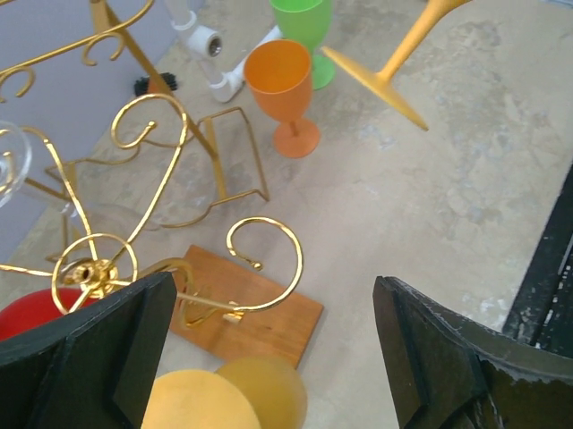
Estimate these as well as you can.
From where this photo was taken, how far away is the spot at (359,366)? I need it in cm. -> 48.9 cm
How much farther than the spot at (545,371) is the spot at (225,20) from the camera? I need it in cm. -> 66.9 cm
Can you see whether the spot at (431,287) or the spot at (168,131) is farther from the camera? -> the spot at (168,131)
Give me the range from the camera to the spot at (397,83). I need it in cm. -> 62.3 cm
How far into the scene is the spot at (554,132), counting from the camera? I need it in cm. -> 55.2 cm
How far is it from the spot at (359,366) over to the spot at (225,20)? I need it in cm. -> 65.3 cm
